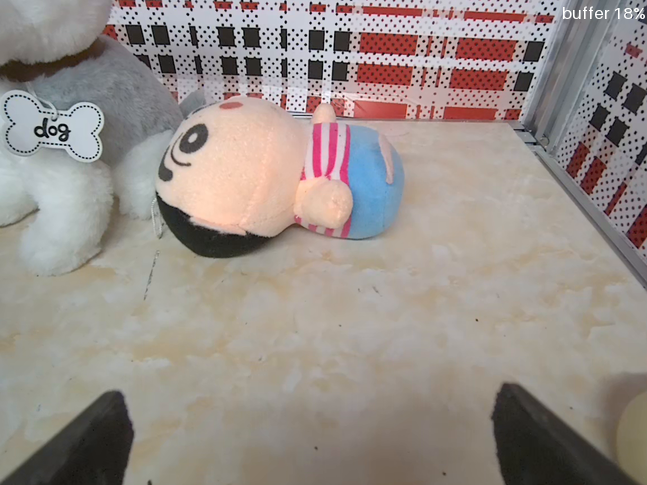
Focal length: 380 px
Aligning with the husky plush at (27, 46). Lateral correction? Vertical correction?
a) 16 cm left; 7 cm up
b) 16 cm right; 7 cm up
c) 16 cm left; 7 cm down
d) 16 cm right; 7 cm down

a

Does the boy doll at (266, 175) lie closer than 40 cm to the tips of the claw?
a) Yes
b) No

a

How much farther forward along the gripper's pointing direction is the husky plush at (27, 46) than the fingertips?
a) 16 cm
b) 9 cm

a

